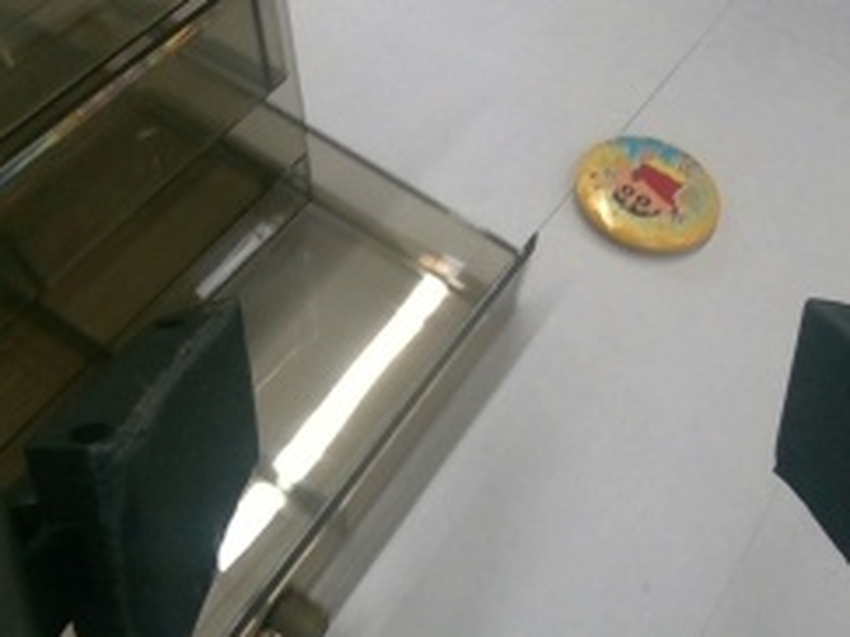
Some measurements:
**Question:** I need the width of the round cartoon badge.
**Answer:** 43 millimeters

**Question:** How far from the camera would you say the round cartoon badge is?
**Answer:** 221 millimeters

